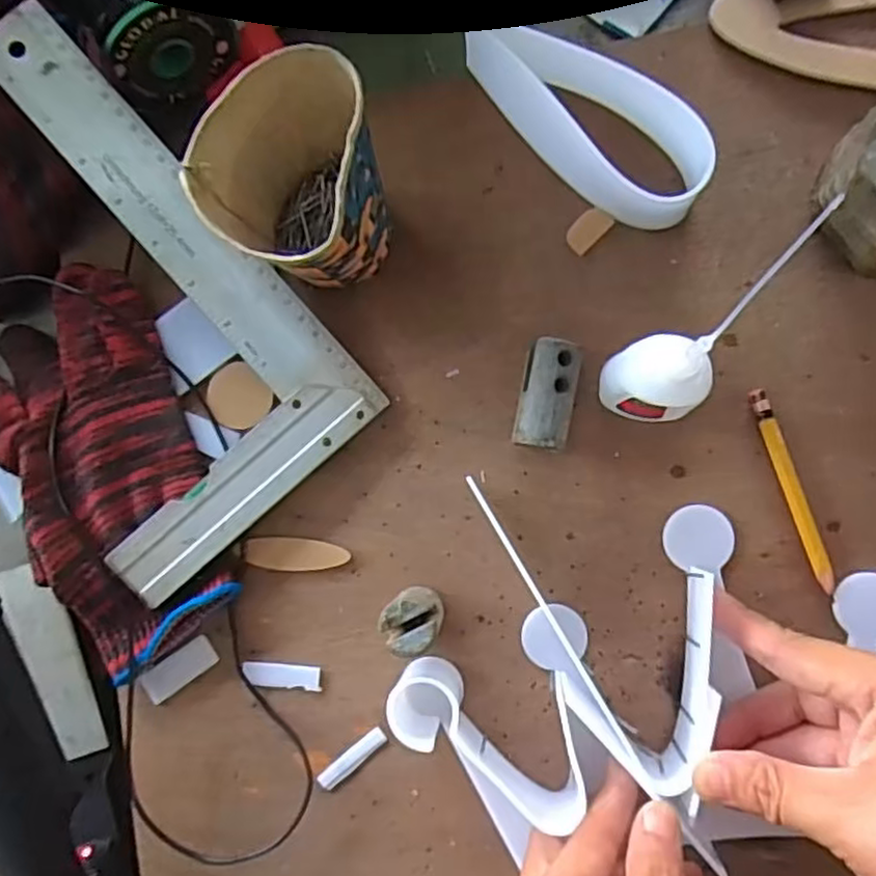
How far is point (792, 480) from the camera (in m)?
0.327
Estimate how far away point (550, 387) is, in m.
0.324
